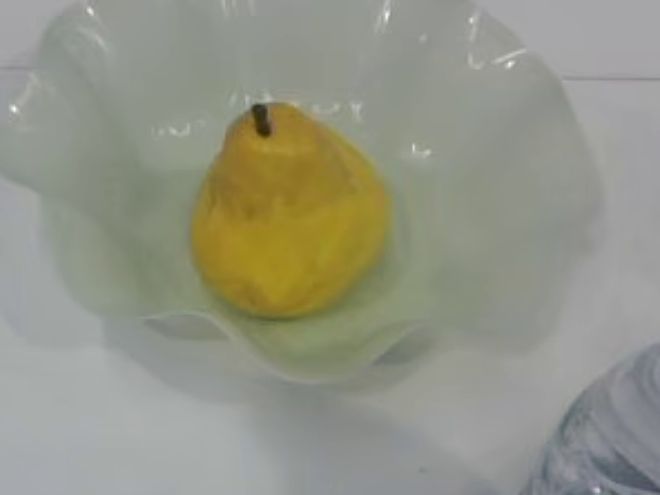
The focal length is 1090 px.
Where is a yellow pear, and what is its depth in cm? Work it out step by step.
Location: (290, 217)
Endpoints: (245, 310), (334, 133)
Size in the image = √((334 - 245)² + (310 - 133)²) = 198 px
Actual size ≈ 7.0 cm
Distance from the camera = focal length · actual size / size in the image = 1090 · 7.0 / 198 = 38.5 cm
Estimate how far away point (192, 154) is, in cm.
45.7
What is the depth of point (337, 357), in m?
0.39
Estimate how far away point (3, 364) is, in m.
0.39
